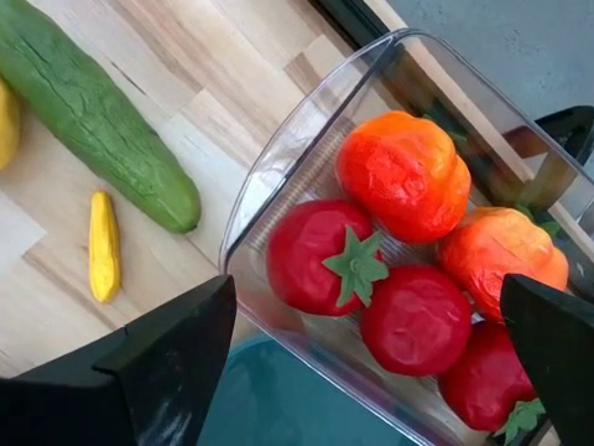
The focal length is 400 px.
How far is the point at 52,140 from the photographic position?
260 millimetres

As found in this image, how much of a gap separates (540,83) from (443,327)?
1.31 m

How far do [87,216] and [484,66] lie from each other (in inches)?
49.61

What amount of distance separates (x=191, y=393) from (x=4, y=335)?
0.23 m

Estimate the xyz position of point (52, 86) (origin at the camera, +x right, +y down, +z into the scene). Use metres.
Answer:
(-0.129, -0.072, 0.225)

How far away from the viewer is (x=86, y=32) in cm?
26.5

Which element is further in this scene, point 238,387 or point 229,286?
point 238,387

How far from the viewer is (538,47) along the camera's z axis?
122.3cm

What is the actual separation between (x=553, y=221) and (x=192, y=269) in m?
0.24

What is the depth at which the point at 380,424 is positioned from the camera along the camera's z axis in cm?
27.7

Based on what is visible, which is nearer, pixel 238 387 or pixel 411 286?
pixel 411 286

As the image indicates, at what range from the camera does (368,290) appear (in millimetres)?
220

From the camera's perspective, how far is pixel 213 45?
0.28 metres

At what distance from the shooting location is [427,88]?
0.882 ft

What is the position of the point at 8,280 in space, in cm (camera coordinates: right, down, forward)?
(-17.0, 3.4, 25.3)

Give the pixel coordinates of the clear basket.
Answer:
(301, 136)

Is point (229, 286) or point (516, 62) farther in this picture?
point (516, 62)

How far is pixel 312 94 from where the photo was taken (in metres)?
0.18
